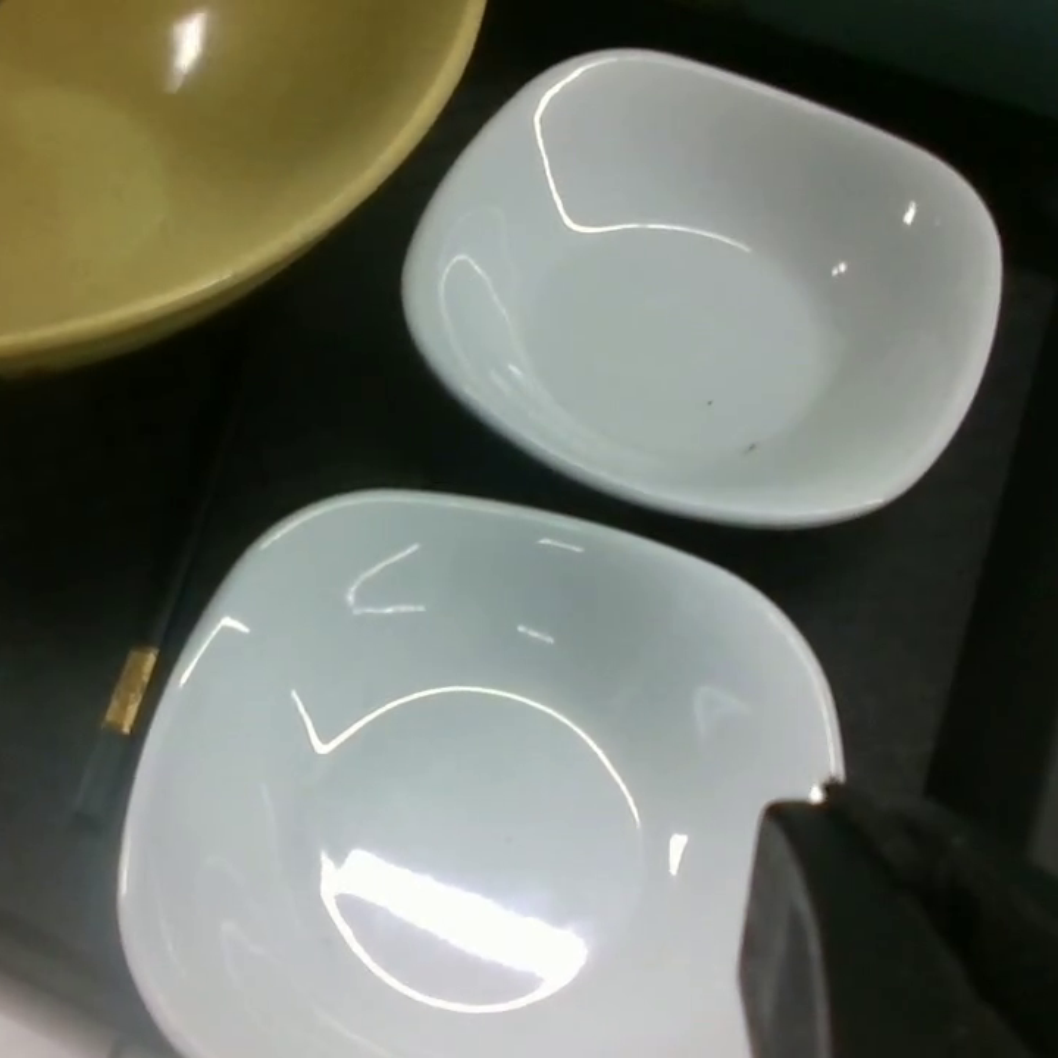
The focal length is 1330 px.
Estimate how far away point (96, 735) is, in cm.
28.3
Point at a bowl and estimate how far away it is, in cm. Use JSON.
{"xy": [707, 266], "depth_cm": 33.9}
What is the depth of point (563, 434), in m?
0.31
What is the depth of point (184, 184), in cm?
33.2
